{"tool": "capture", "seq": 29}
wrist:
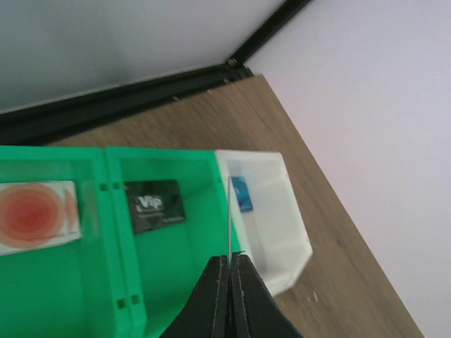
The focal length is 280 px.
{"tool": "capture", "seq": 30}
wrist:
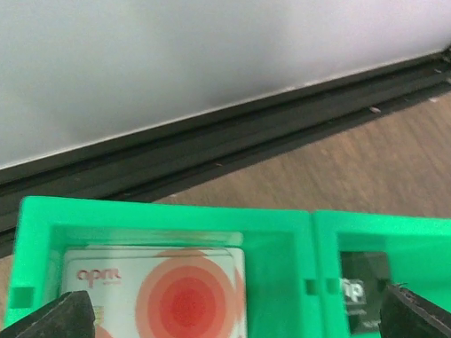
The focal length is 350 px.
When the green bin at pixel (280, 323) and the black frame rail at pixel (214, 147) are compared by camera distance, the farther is the black frame rail.
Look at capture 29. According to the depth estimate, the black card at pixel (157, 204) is 12.4 inches from the camera.
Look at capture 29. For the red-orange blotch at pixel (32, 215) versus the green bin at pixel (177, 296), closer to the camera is the red-orange blotch.
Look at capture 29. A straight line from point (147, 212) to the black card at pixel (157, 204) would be 0.6 inches long.
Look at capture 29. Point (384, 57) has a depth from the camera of 18.2 inches.
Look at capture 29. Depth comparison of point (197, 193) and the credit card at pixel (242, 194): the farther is the credit card at pixel (242, 194).
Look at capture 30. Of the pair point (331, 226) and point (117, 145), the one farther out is point (117, 145).
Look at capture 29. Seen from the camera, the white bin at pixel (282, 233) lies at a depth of 15.1 inches.
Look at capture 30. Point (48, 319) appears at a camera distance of 2.9 inches.
